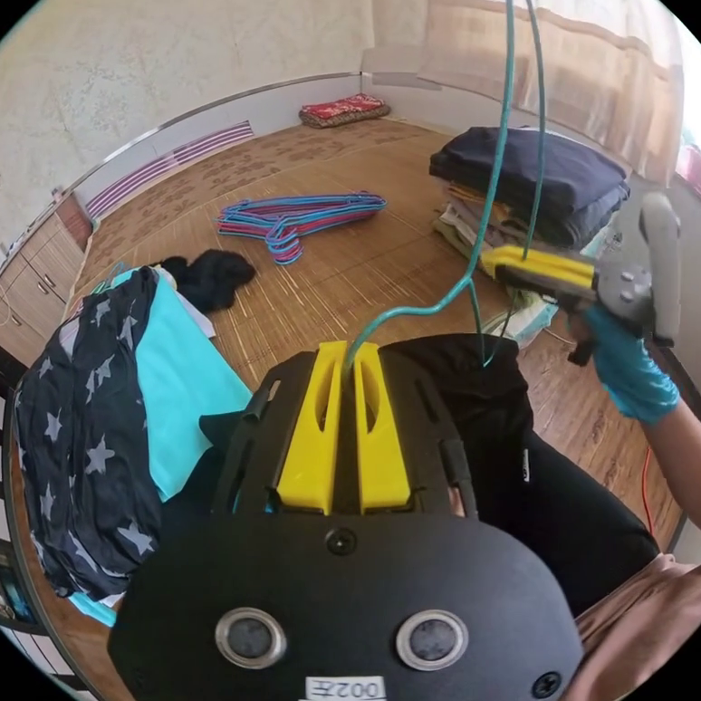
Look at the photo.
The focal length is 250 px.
The spot at (426, 205) to the black shorts @ (493, 415), how far?
A) 18.0 inches
B) 30.4 inches
=> B
hey which is further back, the spot at (486, 166) or the spot at (426, 205)
A) the spot at (486, 166)
B) the spot at (426, 205)
=> B
The spot at (200, 167) is how far from the camera?
A) 96.4 inches
B) 57.2 inches
=> B
For this image, determine the depth of the black shorts @ (493, 415).
A) 23.9 inches
B) 15.1 inches
=> B
From where this photo was taken, how far away is the spot at (375, 138)?
A) 15.0 inches
B) 52.2 inches
C) 28.0 inches
=> B
Which is the more faraway one, the spot at (273, 264) or the spot at (231, 357)?
A) the spot at (273, 264)
B) the spot at (231, 357)
=> A
How far does the spot at (263, 263) lie from the point of view of this shot?
A) 27.6 inches
B) 14.4 inches
=> A
